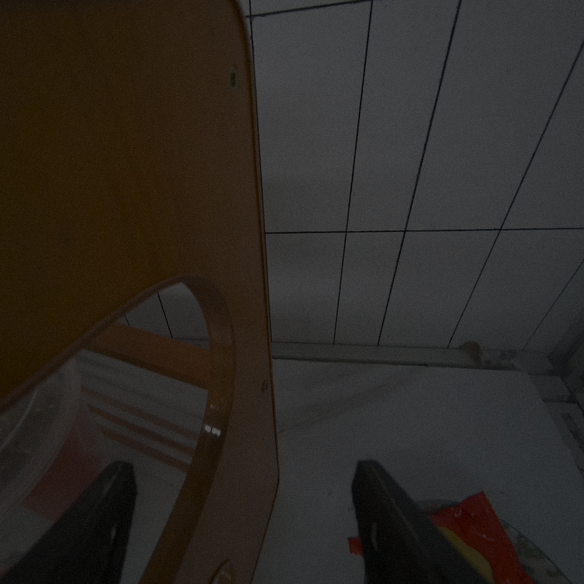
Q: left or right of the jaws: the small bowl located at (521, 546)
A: right
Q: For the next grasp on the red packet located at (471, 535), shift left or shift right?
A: right
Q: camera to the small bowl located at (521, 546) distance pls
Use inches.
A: 7.6 inches
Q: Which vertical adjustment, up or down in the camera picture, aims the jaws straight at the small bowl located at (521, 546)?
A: down
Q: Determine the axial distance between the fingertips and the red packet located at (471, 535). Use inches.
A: 2.1 inches
